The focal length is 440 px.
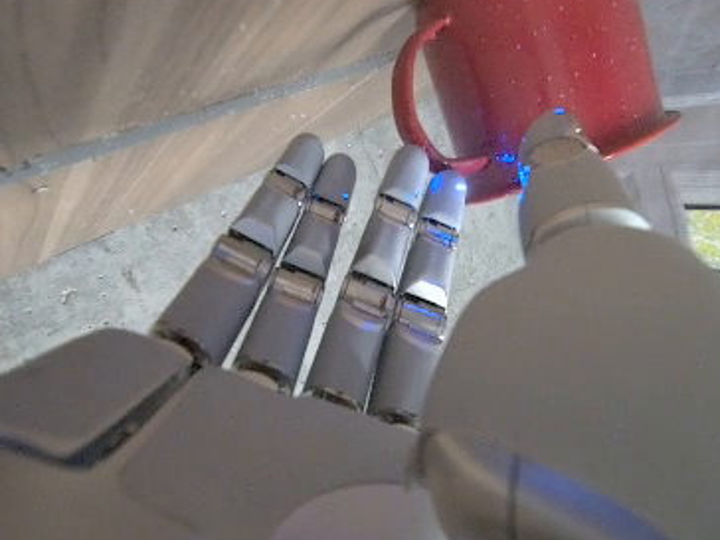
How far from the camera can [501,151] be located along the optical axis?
0.544 feet

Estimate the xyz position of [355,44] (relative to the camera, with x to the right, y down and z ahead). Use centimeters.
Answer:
(-0.2, -8.9, 19.4)

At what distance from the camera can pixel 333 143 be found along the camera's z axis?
0.509 meters

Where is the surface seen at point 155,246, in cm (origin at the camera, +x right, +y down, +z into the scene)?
(-17.2, -1.8, 37.0)

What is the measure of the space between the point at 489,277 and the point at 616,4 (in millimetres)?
543

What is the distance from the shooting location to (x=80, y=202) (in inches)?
8.34

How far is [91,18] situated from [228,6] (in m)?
0.034

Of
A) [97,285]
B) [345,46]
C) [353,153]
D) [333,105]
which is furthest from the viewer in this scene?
[353,153]

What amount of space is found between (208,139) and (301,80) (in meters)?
0.055

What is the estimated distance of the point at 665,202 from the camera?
0.504m

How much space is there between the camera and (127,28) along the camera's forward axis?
9.7 centimetres

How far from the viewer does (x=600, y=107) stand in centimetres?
15.1

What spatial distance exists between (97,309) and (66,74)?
281 millimetres

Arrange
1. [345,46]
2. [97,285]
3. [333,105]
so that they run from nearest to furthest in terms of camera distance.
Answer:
[345,46], [333,105], [97,285]

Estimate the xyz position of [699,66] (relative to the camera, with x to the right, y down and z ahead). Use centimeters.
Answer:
(32.6, -18.0, 43.6)

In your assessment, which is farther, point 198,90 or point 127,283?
point 127,283

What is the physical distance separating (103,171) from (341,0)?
117 millimetres

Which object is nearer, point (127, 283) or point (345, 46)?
point (345, 46)

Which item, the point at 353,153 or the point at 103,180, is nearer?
the point at 103,180

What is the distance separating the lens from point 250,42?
136 mm

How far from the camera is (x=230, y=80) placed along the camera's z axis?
0.523 ft

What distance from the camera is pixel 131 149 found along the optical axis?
0.176 meters
